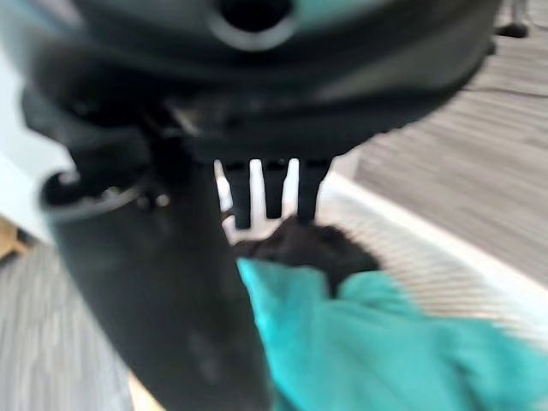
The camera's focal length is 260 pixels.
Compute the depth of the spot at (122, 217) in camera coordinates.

61 millimeters.

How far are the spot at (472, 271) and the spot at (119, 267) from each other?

274 millimeters.

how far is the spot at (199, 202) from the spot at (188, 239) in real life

11 millimeters.

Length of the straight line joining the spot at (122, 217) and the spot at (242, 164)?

42 millimeters.

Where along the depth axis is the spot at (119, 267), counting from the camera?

67 millimeters.

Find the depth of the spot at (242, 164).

89 millimeters.

